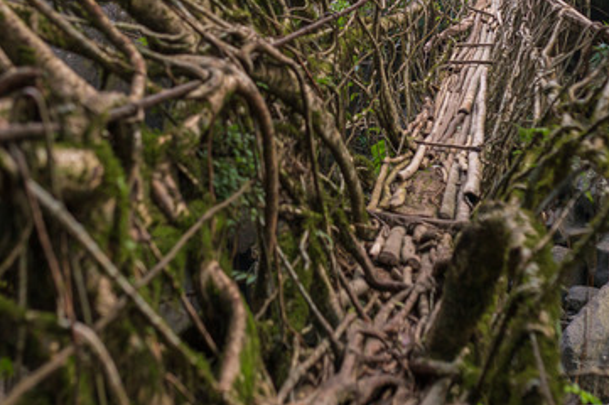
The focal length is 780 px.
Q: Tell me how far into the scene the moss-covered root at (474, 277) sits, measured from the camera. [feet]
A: approximately 7.5 ft
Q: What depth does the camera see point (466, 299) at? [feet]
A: approximately 7.6 ft
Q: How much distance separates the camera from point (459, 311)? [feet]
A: approximately 7.6 ft
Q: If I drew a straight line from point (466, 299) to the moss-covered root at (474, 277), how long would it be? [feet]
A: approximately 0.3 ft
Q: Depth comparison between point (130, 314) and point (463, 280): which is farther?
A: point (463, 280)
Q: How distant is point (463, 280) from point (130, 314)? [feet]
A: approximately 3.3 ft
